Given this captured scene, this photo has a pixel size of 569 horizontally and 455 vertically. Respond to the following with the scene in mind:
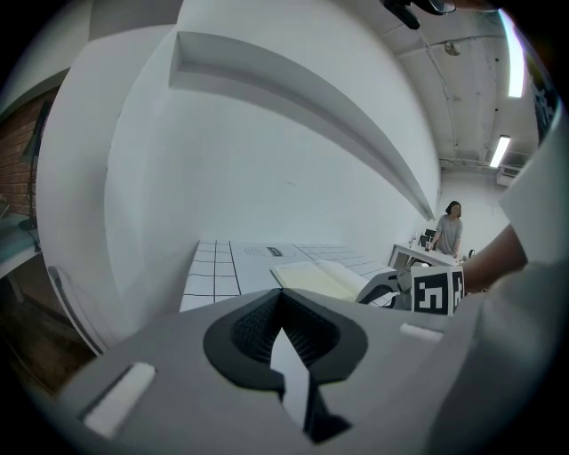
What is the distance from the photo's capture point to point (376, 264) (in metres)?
0.56

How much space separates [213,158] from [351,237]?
912 mm

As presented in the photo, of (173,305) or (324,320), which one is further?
(173,305)

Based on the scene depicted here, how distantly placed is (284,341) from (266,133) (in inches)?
24.42

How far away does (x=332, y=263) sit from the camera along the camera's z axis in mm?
474

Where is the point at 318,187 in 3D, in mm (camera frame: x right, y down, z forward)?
(176, -189, 642)

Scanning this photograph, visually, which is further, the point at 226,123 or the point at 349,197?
the point at 349,197

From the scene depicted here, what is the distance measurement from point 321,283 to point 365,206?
30.42 inches

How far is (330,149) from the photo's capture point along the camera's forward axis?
618 mm

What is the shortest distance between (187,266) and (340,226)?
0.82m

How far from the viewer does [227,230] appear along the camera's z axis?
501mm

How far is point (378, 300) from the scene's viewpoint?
28.4 cm

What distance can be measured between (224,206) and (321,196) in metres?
0.46

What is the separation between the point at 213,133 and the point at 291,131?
313mm

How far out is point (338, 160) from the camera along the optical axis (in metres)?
0.66

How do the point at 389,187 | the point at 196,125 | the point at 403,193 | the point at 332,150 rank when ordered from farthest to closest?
the point at 403,193
the point at 389,187
the point at 332,150
the point at 196,125

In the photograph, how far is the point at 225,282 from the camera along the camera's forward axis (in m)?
0.27

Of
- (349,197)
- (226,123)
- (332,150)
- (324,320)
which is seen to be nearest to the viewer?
(324,320)

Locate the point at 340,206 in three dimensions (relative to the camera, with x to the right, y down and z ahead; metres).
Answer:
(0.338, -0.113, 0.748)

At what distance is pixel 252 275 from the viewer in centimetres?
32.7

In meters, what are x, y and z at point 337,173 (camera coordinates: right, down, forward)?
(0.295, -0.285, 0.675)

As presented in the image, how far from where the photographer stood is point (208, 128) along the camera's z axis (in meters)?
0.37

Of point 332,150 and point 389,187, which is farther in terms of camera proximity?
point 389,187
